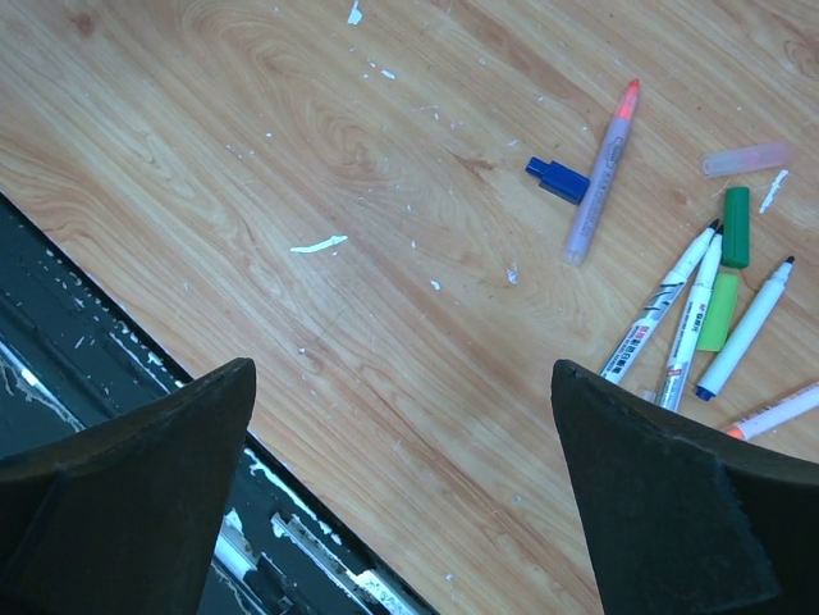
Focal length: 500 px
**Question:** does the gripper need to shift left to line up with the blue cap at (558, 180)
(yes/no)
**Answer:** No

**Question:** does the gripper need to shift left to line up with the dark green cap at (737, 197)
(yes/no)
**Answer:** No

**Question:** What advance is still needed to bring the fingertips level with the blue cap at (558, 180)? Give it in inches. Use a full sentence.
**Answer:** The forward distance from the fingertips along the tool axis to the blue cap at (558, 180) is 5.5 in.

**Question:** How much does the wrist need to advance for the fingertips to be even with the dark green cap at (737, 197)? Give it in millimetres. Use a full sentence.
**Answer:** Only counting the approach direction, the dark green cap at (737, 197) is forward of the fingertip plane by 126 mm.

